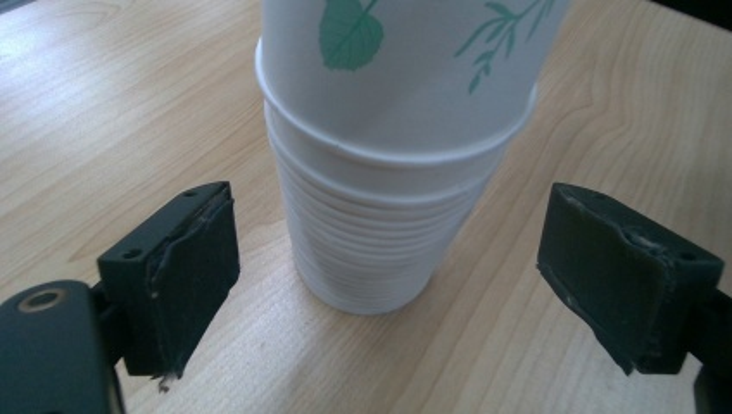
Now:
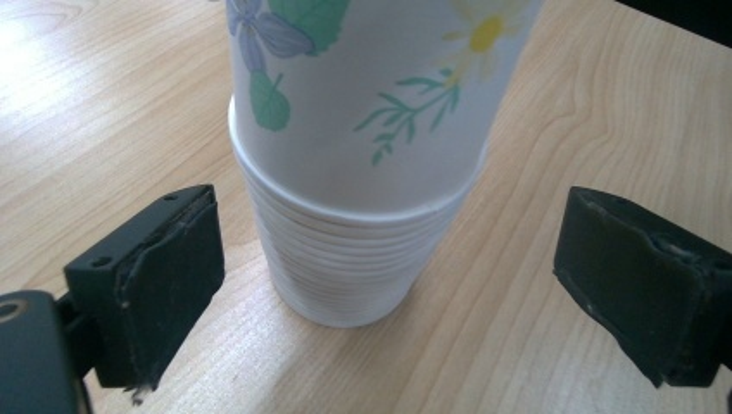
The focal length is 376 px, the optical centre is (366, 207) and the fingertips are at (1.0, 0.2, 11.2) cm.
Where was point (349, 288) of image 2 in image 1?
[373, 273]
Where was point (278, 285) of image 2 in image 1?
[301, 268]
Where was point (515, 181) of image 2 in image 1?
[530, 171]
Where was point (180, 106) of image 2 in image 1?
[210, 96]
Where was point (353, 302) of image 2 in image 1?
[375, 287]
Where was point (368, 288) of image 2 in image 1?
[392, 272]
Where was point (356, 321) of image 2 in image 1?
[378, 308]
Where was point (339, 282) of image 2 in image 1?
[364, 266]
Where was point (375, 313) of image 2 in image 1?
[397, 300]
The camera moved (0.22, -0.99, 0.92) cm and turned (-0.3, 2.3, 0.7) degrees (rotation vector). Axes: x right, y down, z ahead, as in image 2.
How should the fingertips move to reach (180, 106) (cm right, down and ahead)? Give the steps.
Same point in image 1: (210, 96)
Lens distortion: small
Corrected for the turn = (210, 96) rotated by (0.3, -2.3, -0.7) degrees = (190, 94)
Shift in y = 94 - 106 = -12 px
Pixels from centre = 94 - 207 = -113 px
Depth = (focal length * move down - pixels from centre * move ahead) / shift = (376 * (-0.99) - (-113) * 0.92) / (-12) = (-372.24 - (-103.96)) / (-12) = -268.28 / (-12) = 22.4 cm
Right of the camera = (x - centre x) * depth / focal length = (180 - 366) * 22.4 / 376 = -11.1 cm
Down from the camera = (y - centre y) * depth / focal length = (106 - 207) * 22.4 / 376 = -6.0 cm
Offset = (right, down, depth) - fingertips = (-11.1, -6.0, 22.4) - (1.0, 0.2, 11.2) = (-12.1, -6.2, 11.2) cm
Between the fingers? no
